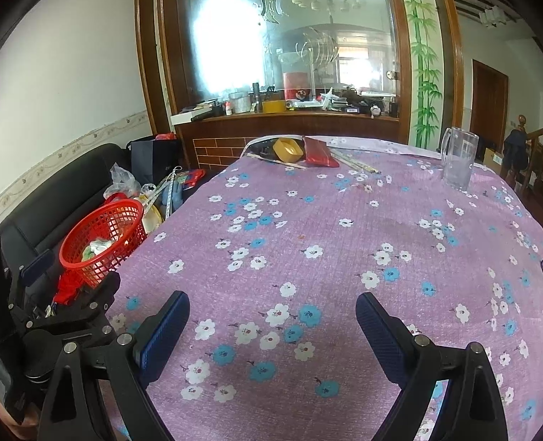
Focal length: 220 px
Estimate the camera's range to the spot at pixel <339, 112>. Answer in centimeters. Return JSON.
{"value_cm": 79.5}
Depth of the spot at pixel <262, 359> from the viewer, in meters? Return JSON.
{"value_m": 0.170}
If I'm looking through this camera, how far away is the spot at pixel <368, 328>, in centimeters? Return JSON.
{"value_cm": 9.0}
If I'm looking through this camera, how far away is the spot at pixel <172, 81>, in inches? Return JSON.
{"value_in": 40.2}
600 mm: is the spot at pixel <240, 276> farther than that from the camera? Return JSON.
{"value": false}
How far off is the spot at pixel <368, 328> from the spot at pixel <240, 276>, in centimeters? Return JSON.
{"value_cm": 18.8}
